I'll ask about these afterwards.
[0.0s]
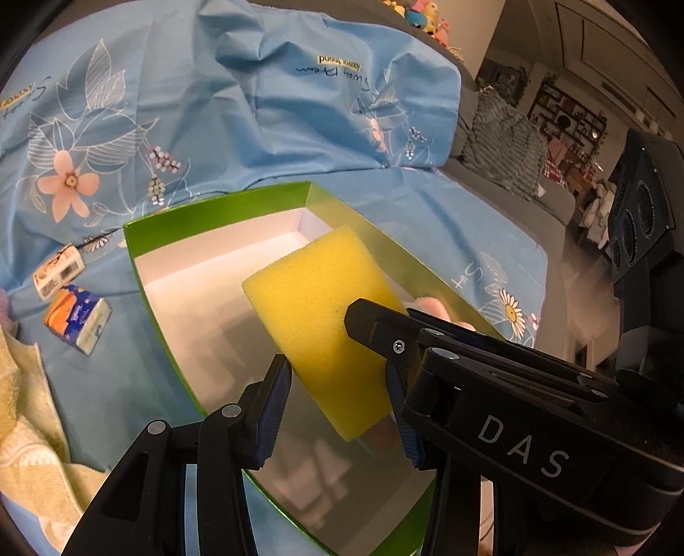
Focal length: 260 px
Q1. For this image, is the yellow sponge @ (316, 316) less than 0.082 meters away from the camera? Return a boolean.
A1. False

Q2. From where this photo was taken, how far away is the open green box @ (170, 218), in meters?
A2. 0.180 meters.

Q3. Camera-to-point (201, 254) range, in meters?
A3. 0.232 meters.

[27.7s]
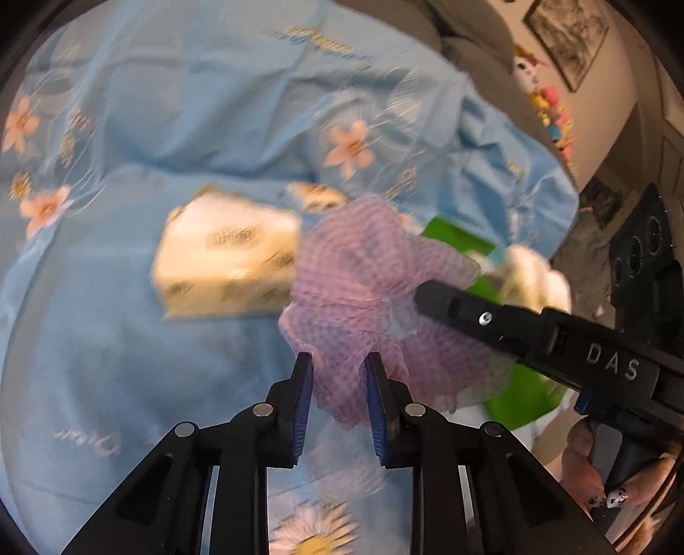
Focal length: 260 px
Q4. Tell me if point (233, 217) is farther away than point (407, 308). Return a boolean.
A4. True

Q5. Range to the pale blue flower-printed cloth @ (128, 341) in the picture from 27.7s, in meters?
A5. 0.153 meters.

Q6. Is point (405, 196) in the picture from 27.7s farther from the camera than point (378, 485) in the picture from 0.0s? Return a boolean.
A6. True

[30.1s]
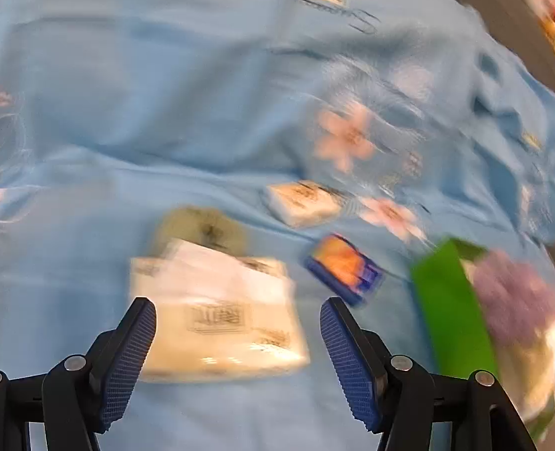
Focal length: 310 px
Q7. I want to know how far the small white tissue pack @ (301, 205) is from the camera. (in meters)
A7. 0.353 meters.

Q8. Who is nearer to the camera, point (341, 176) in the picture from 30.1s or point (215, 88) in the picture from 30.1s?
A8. Point (215, 88) in the picture from 30.1s.

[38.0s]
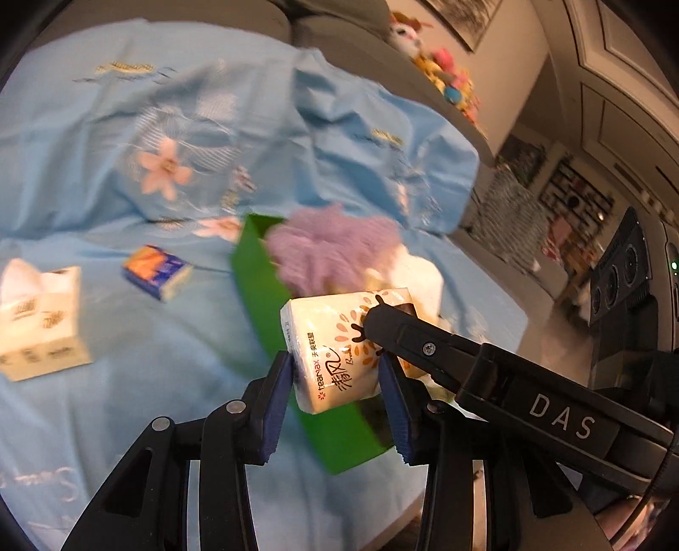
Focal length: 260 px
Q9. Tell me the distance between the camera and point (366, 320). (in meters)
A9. 0.113 meters.

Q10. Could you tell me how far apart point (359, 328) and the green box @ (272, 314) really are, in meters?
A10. 0.130 meters.

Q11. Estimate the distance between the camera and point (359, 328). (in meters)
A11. 0.116 meters.

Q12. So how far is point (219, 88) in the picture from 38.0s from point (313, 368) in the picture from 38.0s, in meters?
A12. 0.399 meters.

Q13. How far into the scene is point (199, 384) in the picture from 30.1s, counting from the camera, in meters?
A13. 0.214 meters.

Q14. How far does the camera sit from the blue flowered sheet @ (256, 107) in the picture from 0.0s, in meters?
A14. 0.326 meters.

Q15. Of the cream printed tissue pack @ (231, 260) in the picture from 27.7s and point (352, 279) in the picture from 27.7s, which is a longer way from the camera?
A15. The cream printed tissue pack @ (231, 260) in the picture from 27.7s.

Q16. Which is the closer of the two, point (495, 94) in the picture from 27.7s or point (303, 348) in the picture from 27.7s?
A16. Point (303, 348) in the picture from 27.7s.

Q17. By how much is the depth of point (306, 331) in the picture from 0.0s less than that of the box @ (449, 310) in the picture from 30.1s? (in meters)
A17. 0.174 meters.

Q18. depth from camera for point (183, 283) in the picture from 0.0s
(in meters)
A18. 0.216 meters.

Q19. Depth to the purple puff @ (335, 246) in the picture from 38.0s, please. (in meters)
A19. 0.213 meters.

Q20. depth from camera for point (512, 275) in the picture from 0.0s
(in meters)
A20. 0.369 meters.

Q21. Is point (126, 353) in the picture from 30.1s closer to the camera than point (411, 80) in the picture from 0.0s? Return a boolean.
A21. True

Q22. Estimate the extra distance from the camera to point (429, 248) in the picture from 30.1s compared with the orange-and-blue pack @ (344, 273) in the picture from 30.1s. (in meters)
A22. 0.113 meters.

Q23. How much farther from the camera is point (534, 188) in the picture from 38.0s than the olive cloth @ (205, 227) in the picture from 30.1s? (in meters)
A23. 2.740 meters.

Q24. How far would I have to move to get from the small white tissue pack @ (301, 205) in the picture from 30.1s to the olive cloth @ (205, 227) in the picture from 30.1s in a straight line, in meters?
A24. 0.121 meters.

